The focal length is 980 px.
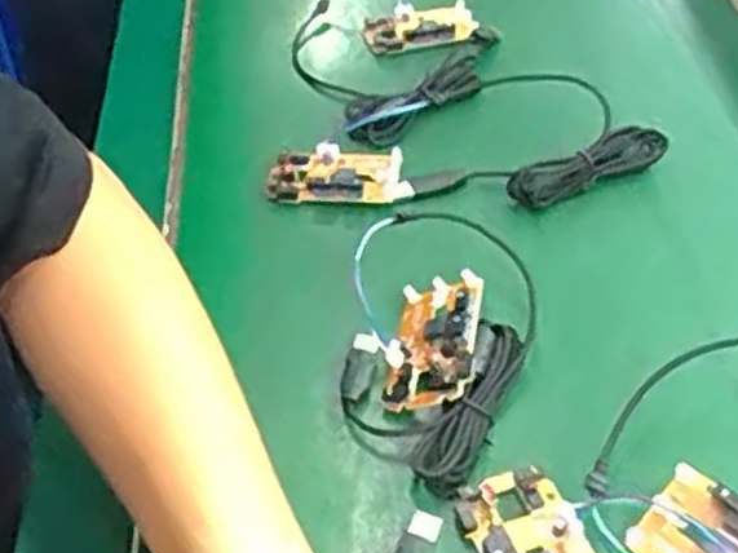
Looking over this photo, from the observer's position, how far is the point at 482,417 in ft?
1.518

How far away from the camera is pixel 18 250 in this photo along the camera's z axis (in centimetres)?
37.7

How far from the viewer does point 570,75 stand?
2.072 ft

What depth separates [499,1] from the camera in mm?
796

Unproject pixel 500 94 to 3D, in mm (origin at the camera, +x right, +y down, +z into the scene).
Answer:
(89, -123, 663)

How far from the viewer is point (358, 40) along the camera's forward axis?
746mm

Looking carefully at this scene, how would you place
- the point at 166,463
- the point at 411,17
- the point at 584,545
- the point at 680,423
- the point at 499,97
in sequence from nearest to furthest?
the point at 166,463
the point at 584,545
the point at 680,423
the point at 499,97
the point at 411,17

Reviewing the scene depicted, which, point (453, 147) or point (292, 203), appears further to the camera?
point (453, 147)

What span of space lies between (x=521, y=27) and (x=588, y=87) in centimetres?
14.8

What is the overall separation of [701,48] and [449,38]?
0.190 metres

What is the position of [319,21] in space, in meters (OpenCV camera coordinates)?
(-0.039, -0.200, 0.764)

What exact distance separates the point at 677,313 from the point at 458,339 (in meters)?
0.134

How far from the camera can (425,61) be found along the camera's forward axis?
70.8 cm

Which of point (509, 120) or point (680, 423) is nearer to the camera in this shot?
point (680, 423)

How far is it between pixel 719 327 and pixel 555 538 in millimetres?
161

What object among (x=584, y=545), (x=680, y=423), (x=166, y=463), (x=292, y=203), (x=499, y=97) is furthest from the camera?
(x=499, y=97)

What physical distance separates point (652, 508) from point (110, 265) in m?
0.250

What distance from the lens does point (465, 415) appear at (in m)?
0.465

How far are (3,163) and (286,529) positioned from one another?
0.578 feet

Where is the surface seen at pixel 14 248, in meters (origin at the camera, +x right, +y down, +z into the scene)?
(-0.137, -0.011, 0.376)

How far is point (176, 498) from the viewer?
0.350 m

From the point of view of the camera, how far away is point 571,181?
0.591m

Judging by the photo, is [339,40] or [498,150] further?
[339,40]
